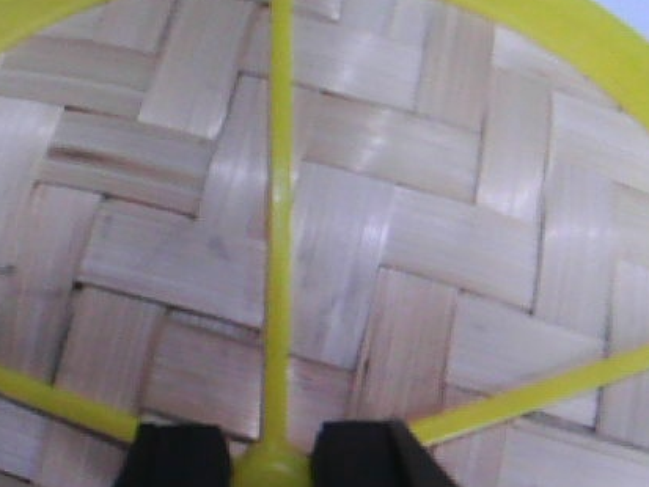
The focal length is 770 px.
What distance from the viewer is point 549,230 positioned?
14.1cm

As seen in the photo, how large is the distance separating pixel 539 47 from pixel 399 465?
93 millimetres

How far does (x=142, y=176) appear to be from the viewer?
13.5 centimetres

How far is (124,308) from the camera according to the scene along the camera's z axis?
12.8 cm

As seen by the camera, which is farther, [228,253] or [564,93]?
[564,93]

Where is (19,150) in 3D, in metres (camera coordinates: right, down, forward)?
(-0.055, -0.017, 0.138)

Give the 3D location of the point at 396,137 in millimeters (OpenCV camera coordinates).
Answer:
(13, -19, 142)

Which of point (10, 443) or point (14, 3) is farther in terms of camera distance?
point (14, 3)

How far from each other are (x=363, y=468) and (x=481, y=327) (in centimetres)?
4.2

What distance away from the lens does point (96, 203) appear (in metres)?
0.13

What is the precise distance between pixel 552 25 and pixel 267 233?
0.232 feet

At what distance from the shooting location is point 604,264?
5.57 inches

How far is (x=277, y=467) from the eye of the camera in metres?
0.11

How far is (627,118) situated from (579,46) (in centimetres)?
1.7

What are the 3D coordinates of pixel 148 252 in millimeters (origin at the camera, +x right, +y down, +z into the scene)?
(-30, 1, 131)

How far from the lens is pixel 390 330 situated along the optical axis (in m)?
0.13

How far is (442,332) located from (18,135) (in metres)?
0.08

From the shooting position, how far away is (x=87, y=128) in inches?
5.45

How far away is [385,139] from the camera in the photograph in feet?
0.46
